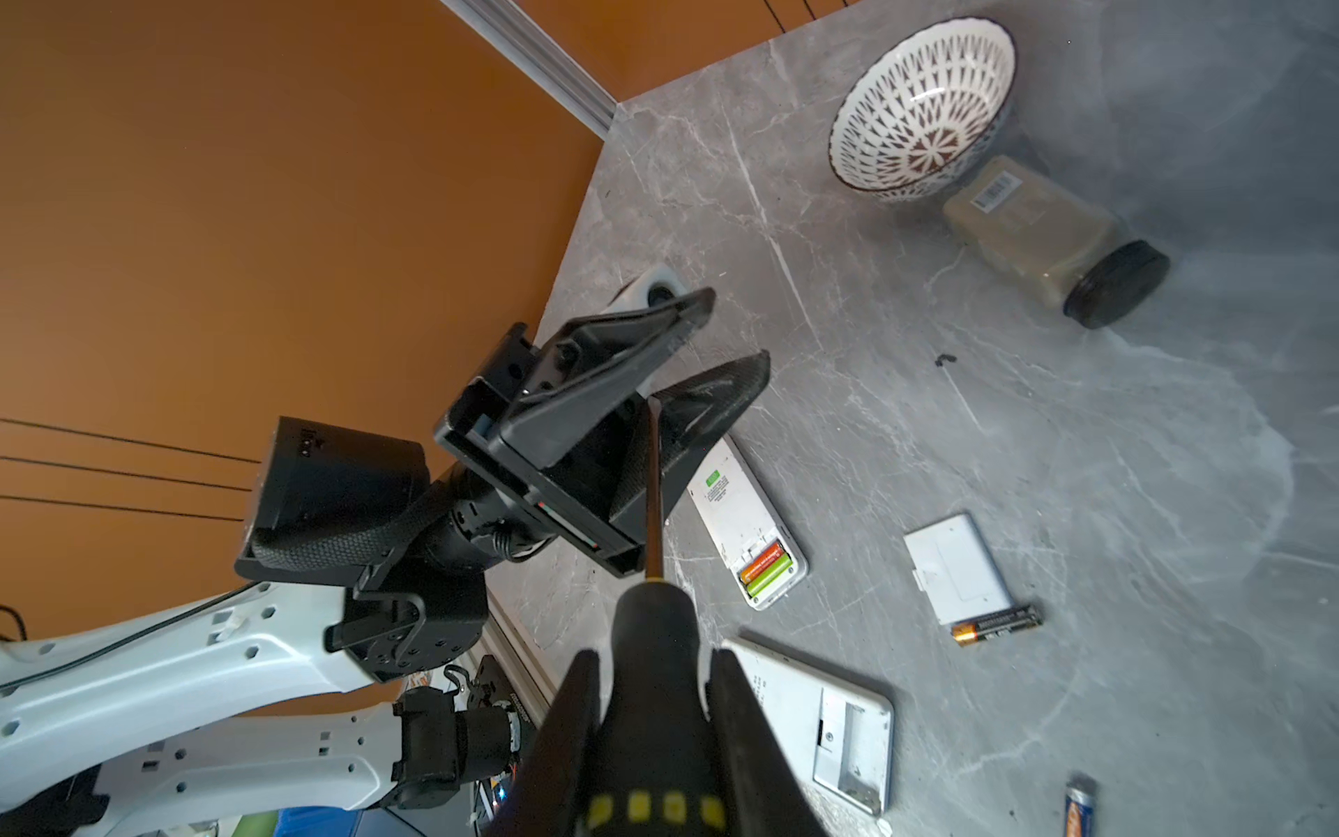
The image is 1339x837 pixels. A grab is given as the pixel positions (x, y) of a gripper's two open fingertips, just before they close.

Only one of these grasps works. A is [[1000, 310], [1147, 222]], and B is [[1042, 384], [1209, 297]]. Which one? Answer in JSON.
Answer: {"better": "A", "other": "slips"}

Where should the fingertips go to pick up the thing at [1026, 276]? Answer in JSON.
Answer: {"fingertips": [[984, 297], [1104, 198]]}

